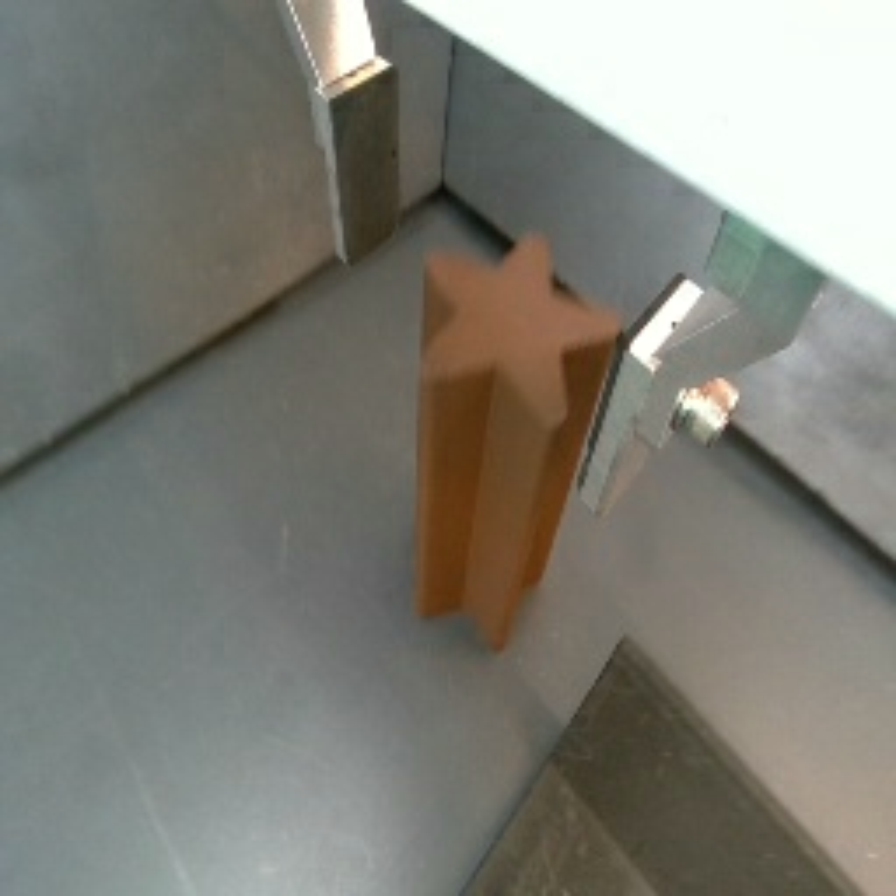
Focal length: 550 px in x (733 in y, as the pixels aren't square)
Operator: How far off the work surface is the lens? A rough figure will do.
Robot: 19cm
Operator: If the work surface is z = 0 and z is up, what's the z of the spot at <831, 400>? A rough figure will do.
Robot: 3cm
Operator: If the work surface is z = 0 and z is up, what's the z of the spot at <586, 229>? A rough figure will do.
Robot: 3cm
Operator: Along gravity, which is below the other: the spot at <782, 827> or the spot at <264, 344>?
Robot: the spot at <264, 344>
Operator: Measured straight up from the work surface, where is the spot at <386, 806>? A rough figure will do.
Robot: 0cm
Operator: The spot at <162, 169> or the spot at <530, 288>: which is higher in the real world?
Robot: the spot at <530, 288>
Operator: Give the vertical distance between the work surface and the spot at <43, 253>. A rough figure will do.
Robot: 5cm
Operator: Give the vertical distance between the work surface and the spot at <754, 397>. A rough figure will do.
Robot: 2cm
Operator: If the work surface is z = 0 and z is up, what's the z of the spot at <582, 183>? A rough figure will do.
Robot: 4cm
